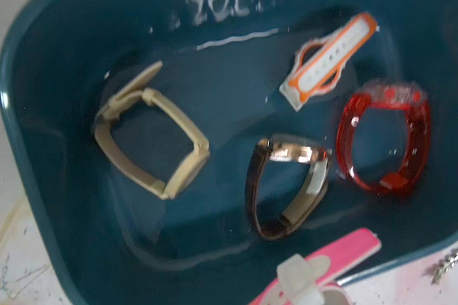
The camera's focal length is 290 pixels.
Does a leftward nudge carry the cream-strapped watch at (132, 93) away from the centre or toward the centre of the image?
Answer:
away from the centre
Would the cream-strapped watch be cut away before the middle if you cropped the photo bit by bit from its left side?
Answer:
yes
